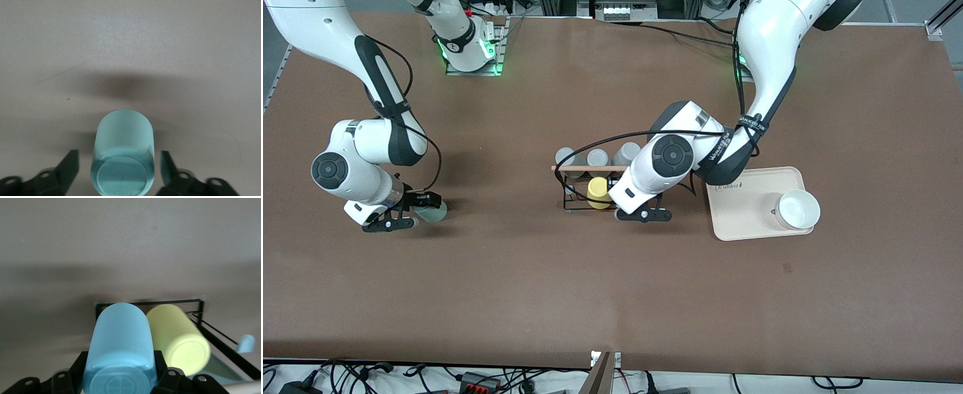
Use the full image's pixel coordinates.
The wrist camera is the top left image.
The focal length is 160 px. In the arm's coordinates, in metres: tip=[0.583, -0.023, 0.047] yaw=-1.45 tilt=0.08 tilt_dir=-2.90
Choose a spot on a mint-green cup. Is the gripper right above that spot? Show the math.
Mint-green cup: at (123, 153)
Where the gripper would land: (121, 156)
Gap right in the image ≈ 0.005 m
Gap up in the image ≈ 0.021 m
Image right, in the arm's axes = (cos(yaw), sin(yaw)) = (cos(-1.45), sin(-1.45)) = (0.121, -0.993)
Image up, in the arm's axes = (-sin(yaw), cos(yaw)) = (0.993, 0.121)
Move = gap right × image right + gap up × image up = 0.005 × (0.121, -0.993) + 0.021 × (0.993, 0.121) = (0.021, -0.002) m
New position = tip + move = (0.583, -0.023) + (0.021, -0.002) = (0.604, -0.025) m
Distance to move = √(0.021² + (-0.002)²) = 0.021 m
Lined up (within 0.02 m)? 0.021 ≥ 0.02, so no
